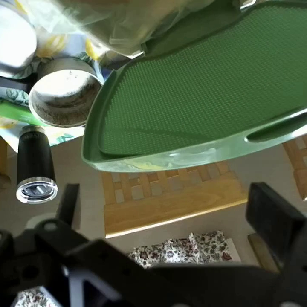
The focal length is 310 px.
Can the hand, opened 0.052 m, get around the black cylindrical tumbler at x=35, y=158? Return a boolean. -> False
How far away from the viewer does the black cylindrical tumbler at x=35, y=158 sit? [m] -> About 0.722 m.
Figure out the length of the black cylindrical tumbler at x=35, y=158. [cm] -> About 18.6 cm.
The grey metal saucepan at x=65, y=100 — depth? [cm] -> About 73.1 cm.
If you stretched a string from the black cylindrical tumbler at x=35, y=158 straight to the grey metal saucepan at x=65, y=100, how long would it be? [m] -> About 0.150 m.
